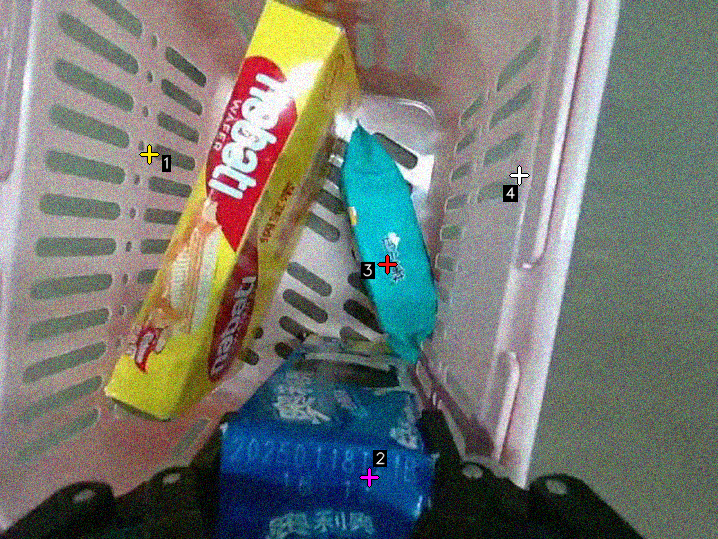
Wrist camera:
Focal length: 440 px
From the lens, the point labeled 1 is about 8.7 inches away.
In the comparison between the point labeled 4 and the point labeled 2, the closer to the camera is the point labeled 2.
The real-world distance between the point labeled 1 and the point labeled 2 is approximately 7.6 inches.
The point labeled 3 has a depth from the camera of 9.5 inches.
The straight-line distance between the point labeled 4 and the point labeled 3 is 4.1 inches.
